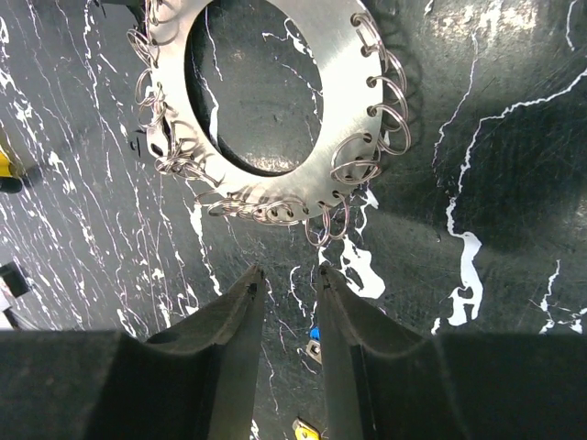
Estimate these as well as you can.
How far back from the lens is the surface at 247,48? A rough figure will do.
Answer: approximately 17 centimeters
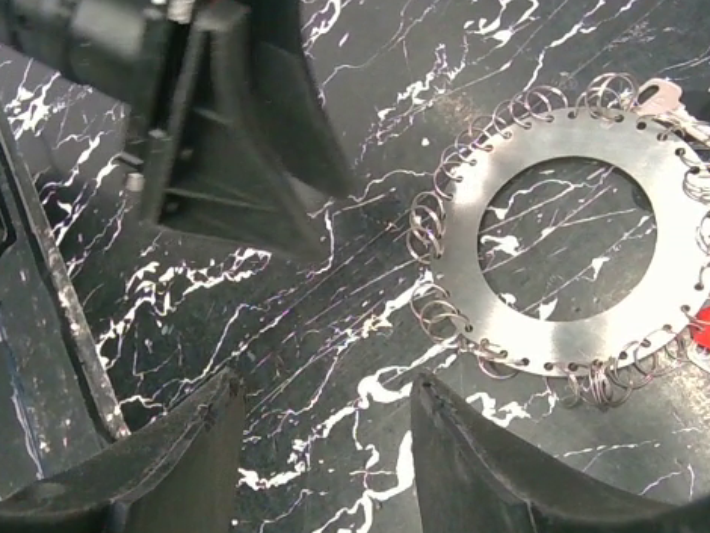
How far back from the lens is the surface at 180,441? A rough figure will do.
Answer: approximately 9 centimeters
